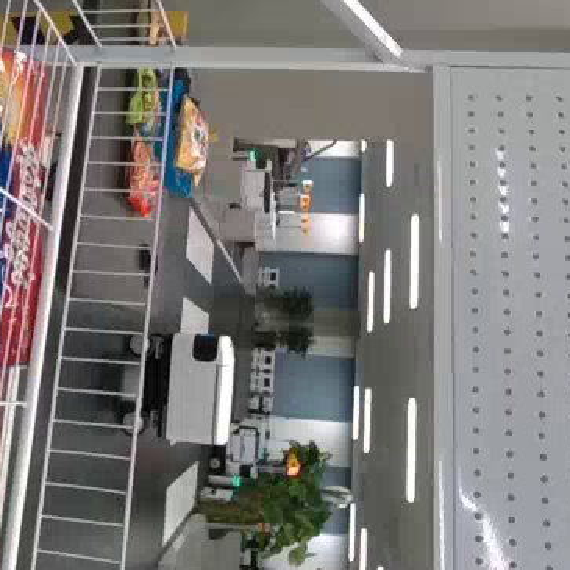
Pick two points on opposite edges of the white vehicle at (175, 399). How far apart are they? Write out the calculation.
True span ≈ 70.2 cm
Edge pixels: (172, 441), (181, 333)
Span in the image = √((181 - 172)² + (441 - 333)²) = 108 px
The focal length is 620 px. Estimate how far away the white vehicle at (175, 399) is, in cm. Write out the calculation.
Depth = focal length × true span / span in the image = 620 × 70.2 / 108 = 403.0 cm
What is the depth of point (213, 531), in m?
6.764
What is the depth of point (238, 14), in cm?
177.1
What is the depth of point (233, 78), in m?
1.961
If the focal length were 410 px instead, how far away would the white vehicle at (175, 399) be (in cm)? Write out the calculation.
Depth = focal length × true span / span in the image = 410 × 70.2 / 108 = 266.5 cm
